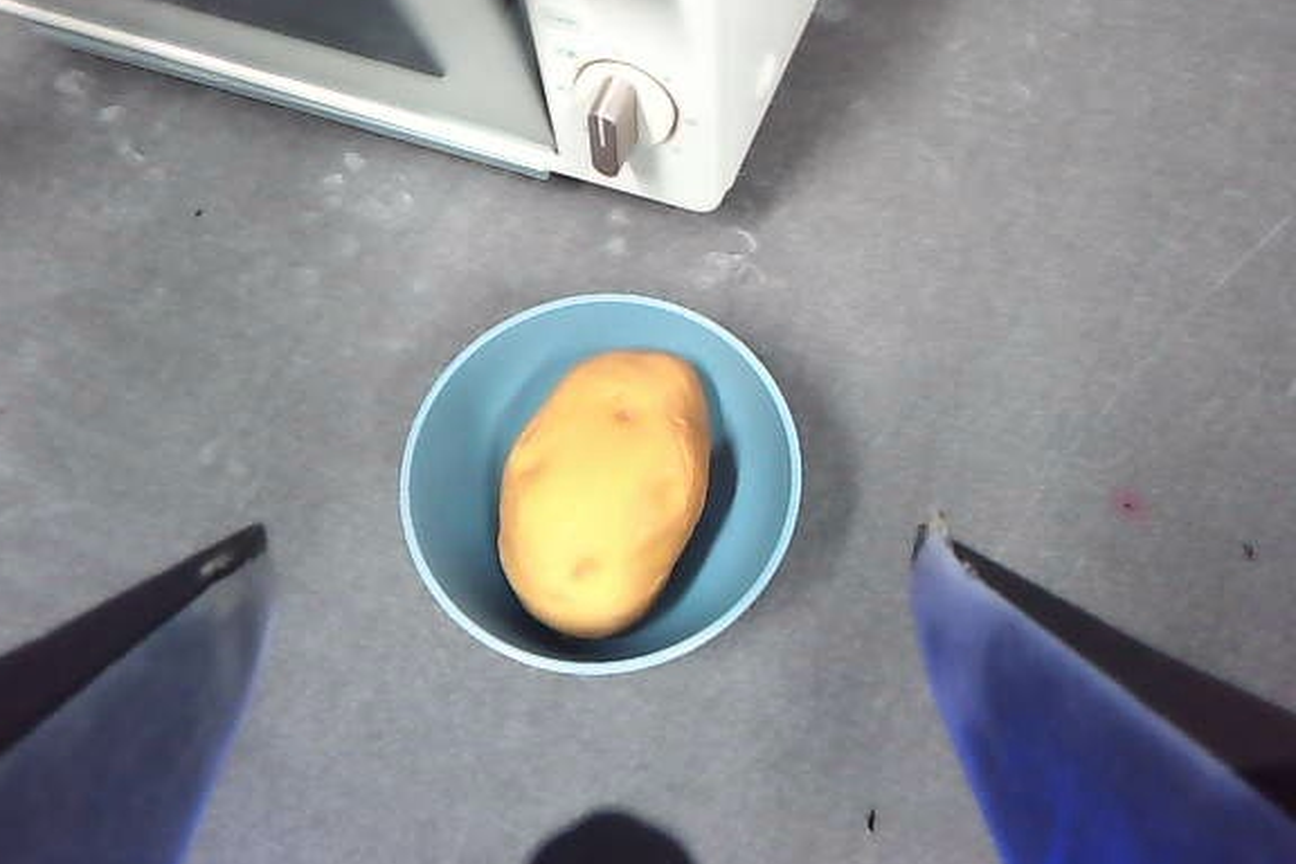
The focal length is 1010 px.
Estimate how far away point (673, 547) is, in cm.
31.1
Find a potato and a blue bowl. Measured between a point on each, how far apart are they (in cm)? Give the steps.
Potato: pixel (608, 466), depth ~ 30.3 cm
Blue bowl: pixel (493, 388), depth ~ 34.4 cm
Offset across the image ~ 4.4 cm
Depth offset = 34.4 - 30.3 = 4.1 cm
Total distance = sqrt(offset across the image**2 + depth offset**2) = sqrt(4.4**2 + 4.1**2) = 6.0 cm
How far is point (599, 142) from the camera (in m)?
0.330
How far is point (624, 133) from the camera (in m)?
0.329
